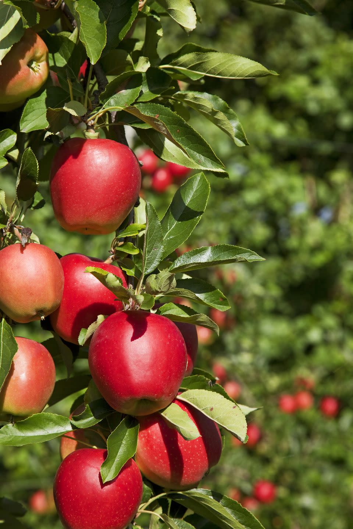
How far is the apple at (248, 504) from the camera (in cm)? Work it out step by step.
Endpoints: (244, 498), (256, 509)
Real size ≈ 3.0 cm
Size in the image = sqrt((256 - 244)^2 + (509 - 498)^2) = 16 px
Focal length ≈ 2590 px
Depth = focal length * real size / size in the image = 2590 * 3.0 / 16 = 485.6 cm
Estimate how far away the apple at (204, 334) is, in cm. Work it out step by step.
Endpoints: (203, 327), (203, 345)
Real size ≈ 3.2 cm
Size in the image = 345 - 327 = 18 px
Depth = focal length * real size / size in the image = 2590 * 3.2 / 18 = 460.4 cm
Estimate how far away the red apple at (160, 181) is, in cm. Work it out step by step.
Endpoints: (162, 167), (162, 193)
Real size ≈ 4.7 cm
Size in the image = 193 - 167 = 26 px
Depth = focal length * real size / size in the image = 2590 * 4.7 / 26 = 468.2 cm
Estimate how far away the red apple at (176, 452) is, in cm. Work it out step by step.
Endpoints: (178, 400), (178, 490)
Real size ≈ 7.1 cm
Size in the image = 490 - 400 = 90 px
Depth = focal length * real size / size in the image = 2590 * 7.1 / 90 = 204.3 cm
